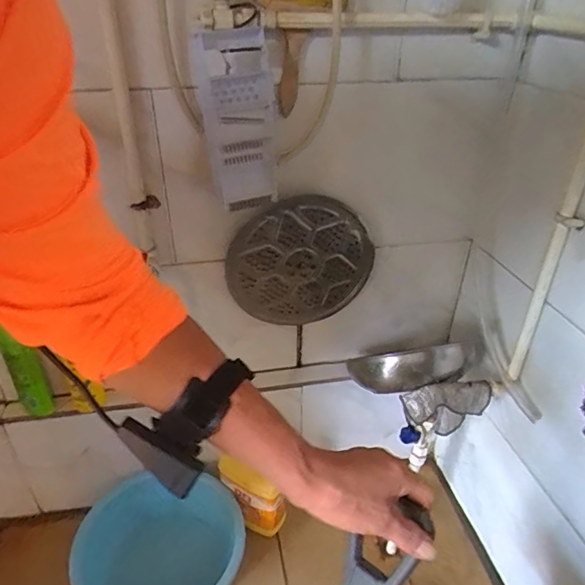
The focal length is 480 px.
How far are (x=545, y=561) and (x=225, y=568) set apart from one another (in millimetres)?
590

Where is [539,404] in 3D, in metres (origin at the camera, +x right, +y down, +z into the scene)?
(0.422, 0.192, 0.820)

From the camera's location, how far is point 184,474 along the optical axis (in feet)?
1.179

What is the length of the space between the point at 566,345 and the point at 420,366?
23.1 cm

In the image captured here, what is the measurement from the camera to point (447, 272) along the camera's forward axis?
38.77 inches

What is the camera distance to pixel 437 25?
72.8 centimetres

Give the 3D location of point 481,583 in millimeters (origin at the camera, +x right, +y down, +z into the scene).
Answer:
(388, 597, 987)

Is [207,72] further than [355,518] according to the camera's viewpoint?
Yes

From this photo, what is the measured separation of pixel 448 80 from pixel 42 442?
1074mm

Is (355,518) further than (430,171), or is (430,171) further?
(430,171)

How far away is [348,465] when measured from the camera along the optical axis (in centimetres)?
37.3

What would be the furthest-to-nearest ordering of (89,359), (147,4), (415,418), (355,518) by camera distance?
(415,418) > (147,4) > (355,518) > (89,359)

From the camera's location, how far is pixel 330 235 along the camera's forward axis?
87.6 centimetres

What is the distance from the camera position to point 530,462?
0.857 m

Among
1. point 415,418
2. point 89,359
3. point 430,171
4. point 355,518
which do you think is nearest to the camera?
point 89,359

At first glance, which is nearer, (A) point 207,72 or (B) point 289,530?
(A) point 207,72

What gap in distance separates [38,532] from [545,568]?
1.015 m

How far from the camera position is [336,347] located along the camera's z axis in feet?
3.456

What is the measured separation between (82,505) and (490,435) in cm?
88.0

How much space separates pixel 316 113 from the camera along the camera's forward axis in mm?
768

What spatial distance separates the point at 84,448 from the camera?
1.050 meters

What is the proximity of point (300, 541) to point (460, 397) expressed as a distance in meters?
0.481

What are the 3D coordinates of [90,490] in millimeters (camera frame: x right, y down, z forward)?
(-442, 434, 1054)
